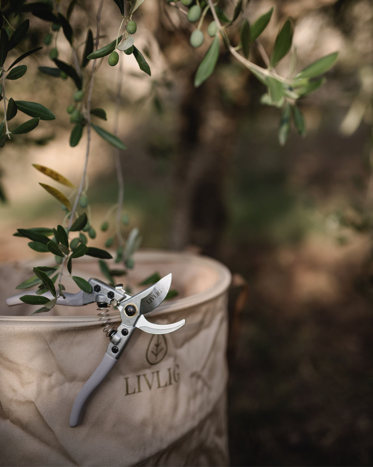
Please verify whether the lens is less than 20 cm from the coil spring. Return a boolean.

false

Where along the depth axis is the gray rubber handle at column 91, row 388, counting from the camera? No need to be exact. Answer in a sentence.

Measured from the camera, the gray rubber handle at column 91, row 388 is 52 cm away.

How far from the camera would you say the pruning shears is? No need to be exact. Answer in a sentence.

From the lens, the pruning shears is about 52 cm away.

